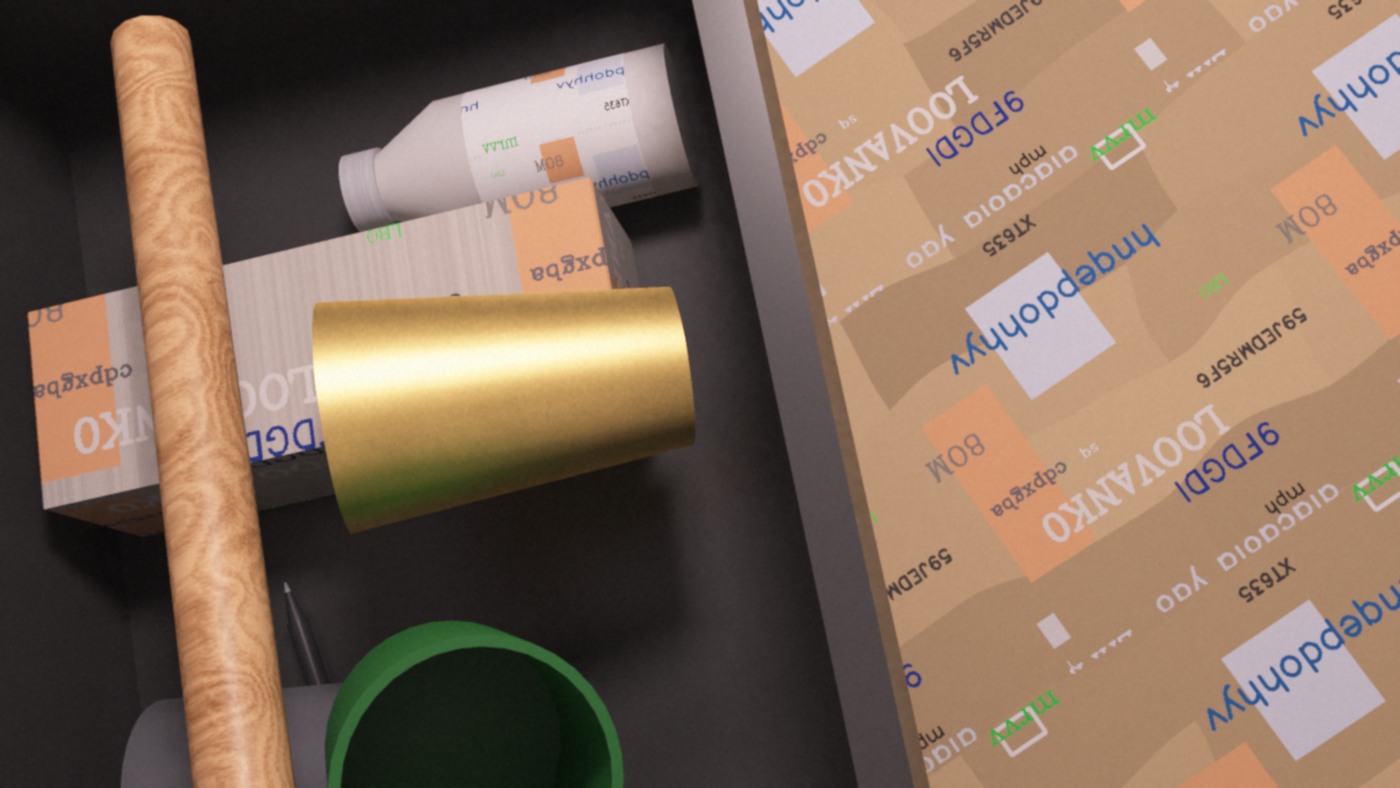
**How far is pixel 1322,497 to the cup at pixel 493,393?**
Roughly 29.7 cm in a straight line.

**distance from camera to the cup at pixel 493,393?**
It's about 46.2 cm away.

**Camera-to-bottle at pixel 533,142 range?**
That's 56.3 cm.

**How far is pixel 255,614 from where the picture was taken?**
Roughly 42.1 cm.

